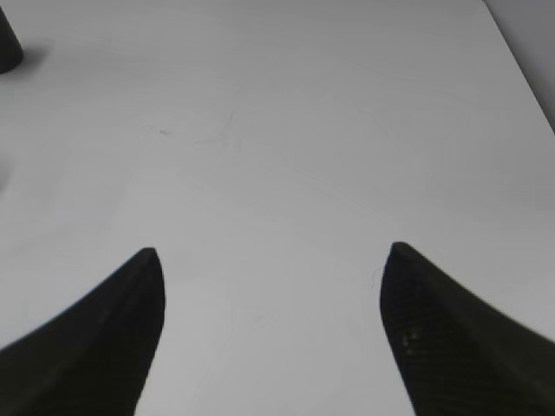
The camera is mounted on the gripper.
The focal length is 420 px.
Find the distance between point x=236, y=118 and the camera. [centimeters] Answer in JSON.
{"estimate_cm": 46.0}
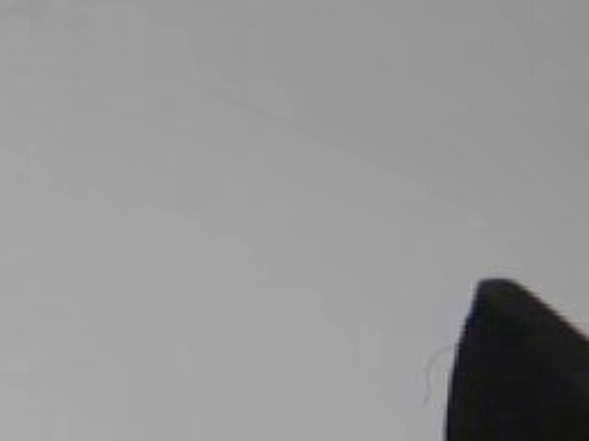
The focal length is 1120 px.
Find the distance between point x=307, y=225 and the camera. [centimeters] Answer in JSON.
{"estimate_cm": 37.7}
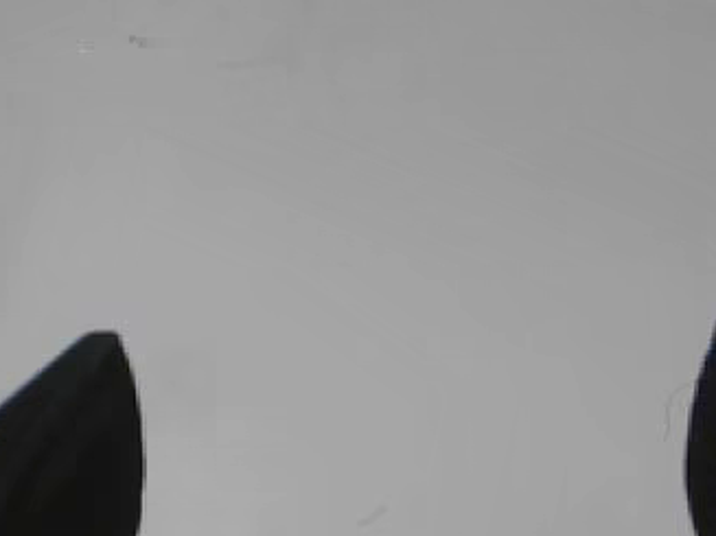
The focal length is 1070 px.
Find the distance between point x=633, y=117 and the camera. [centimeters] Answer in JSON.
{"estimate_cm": 40.8}
